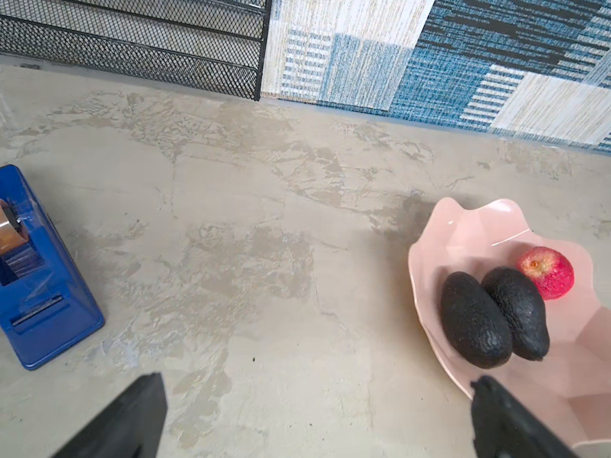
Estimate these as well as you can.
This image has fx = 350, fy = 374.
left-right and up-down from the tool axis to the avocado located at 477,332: right by 5.9 inches, down by 6.6 inches
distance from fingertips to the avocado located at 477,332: 11.3 inches
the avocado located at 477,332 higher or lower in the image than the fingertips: higher
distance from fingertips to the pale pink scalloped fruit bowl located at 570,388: 15.3 inches
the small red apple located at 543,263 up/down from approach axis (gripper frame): down by 5.8 inches
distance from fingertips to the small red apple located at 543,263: 15.2 inches
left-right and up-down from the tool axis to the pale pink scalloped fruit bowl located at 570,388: right by 10.1 inches, down by 9.2 inches
